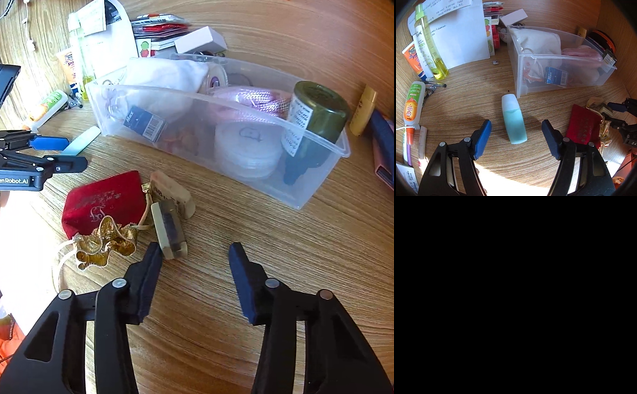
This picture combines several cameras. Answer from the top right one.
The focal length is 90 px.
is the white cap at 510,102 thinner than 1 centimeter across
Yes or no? no
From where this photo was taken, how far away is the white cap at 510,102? approx. 122 millimeters
